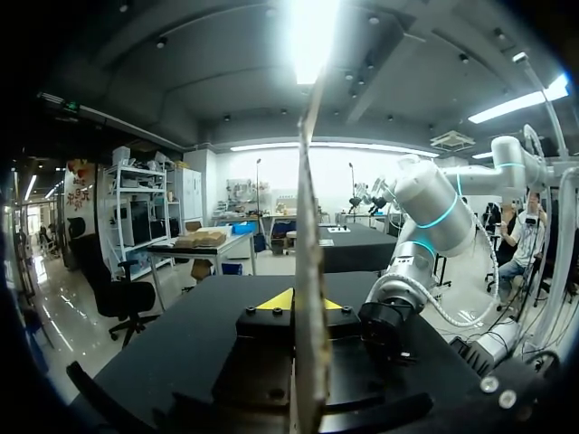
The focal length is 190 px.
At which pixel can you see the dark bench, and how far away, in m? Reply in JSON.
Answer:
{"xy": [173, 353], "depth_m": 0.268}

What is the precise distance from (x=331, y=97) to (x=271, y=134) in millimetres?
1699

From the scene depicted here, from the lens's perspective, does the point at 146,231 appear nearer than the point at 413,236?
No

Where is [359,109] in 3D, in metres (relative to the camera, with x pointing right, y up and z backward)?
(1.284, 2.368, -3.303)

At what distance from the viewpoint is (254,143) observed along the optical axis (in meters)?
4.377

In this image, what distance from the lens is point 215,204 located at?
465.4cm

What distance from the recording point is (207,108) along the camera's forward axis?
3441 millimetres

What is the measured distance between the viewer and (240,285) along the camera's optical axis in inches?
25.97

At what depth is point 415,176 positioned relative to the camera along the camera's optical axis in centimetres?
26.8

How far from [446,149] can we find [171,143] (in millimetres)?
6825

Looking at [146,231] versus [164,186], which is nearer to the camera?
[146,231]

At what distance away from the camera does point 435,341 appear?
0.875 ft

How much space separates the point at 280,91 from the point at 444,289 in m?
4.318

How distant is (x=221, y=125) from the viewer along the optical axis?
4216 millimetres

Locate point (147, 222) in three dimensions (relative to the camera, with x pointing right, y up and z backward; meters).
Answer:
(-2.359, 0.010, -2.293)

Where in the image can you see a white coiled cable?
[441, 309]

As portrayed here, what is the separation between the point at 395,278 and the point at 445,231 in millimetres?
127

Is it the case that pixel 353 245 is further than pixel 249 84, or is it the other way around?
pixel 249 84

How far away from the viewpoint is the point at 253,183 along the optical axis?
188.15 inches
